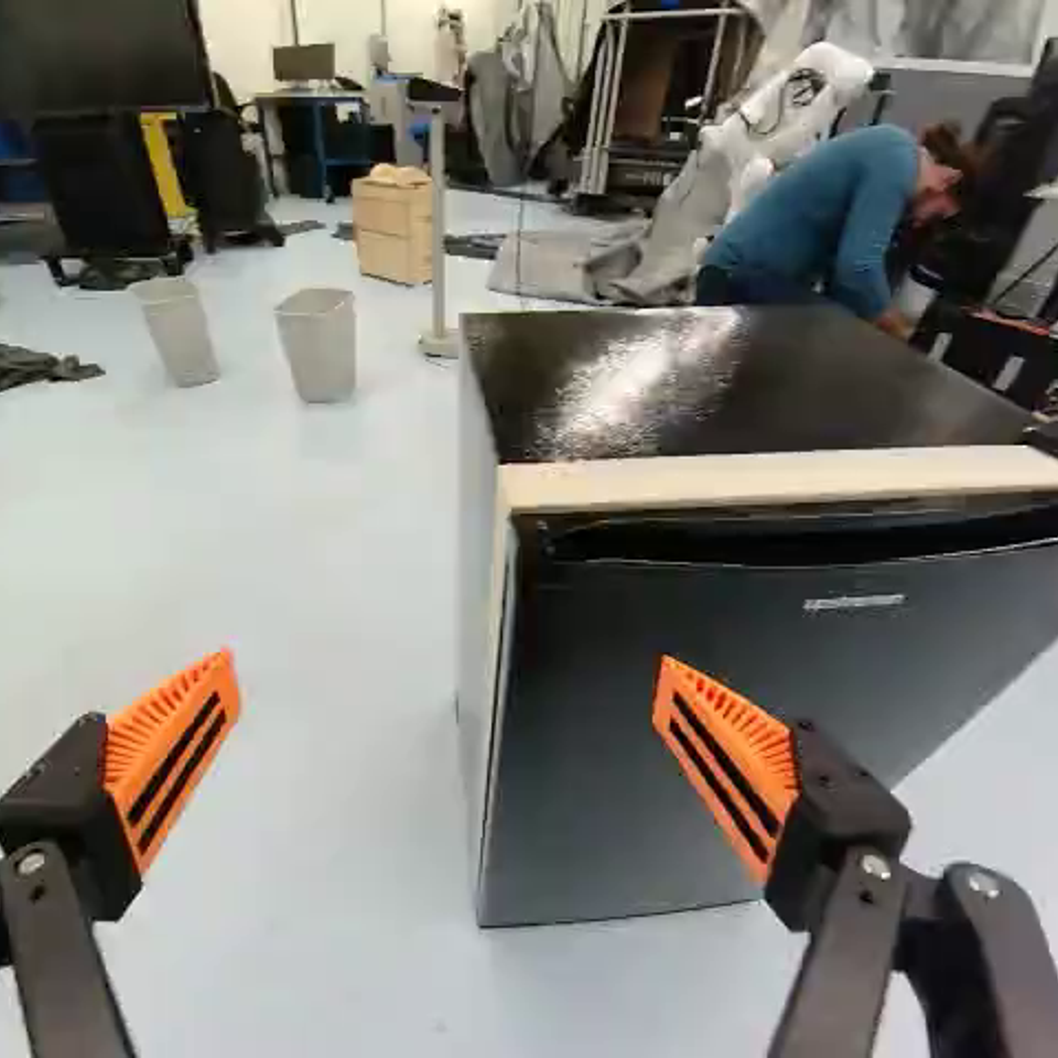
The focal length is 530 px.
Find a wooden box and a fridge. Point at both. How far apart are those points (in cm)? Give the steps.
Wooden box: pixel (391, 225), depth ~ 315.9 cm
Fridge: pixel (609, 728), depth ~ 44.3 cm
Gap in the image plane ~ 216.7 cm
Depth gap = 315.9 - 44.3 = 271.6 cm
Distance = sqrt(gap in the image plane**2 + depth gap**2) = sqrt(216.7**2 + 271.6**2) = 347.5 cm
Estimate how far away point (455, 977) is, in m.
0.755
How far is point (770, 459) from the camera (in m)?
0.375
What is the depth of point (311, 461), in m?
1.824
